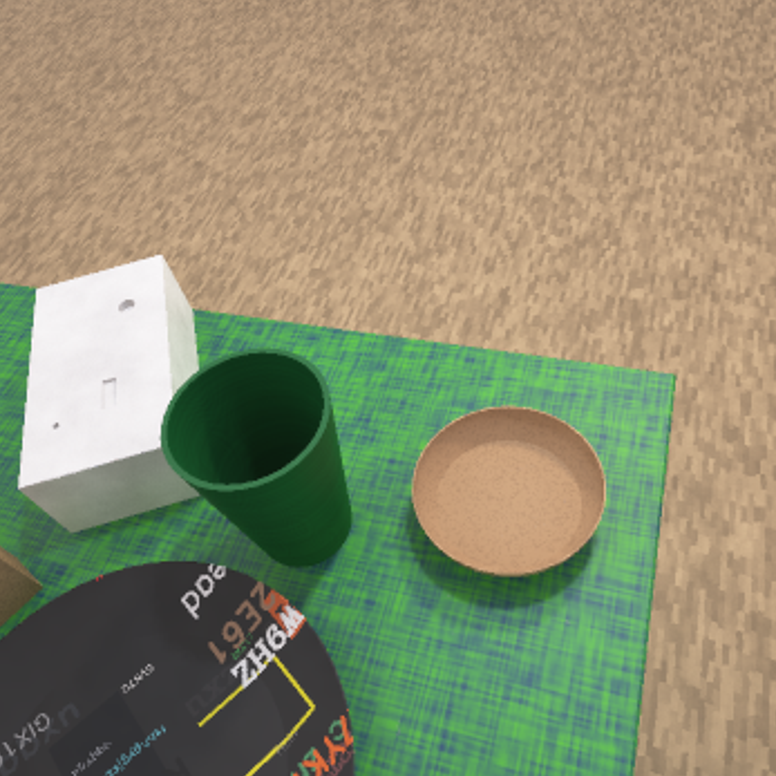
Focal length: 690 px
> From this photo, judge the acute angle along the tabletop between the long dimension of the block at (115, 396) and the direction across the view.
76 deg
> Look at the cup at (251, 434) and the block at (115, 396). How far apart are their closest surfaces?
3.3 cm
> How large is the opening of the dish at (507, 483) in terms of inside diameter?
10.4 cm
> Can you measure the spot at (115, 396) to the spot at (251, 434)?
10.0 cm
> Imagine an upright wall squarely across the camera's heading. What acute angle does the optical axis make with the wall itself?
39 deg
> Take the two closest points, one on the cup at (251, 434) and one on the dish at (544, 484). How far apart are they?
3.6 cm
